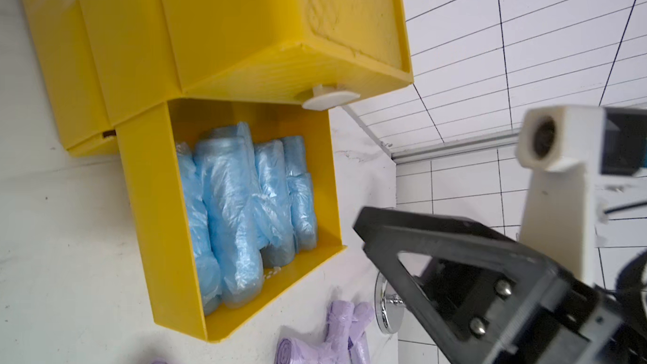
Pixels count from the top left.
The yellow plastic drawer @ (168, 238) sits 19.0 centimeters from the camera.
The blue roll @ (225, 170) sits 21.2 centimeters from the camera.
The lilac roll @ (300, 358) sits 42.0 centimeters from the camera.
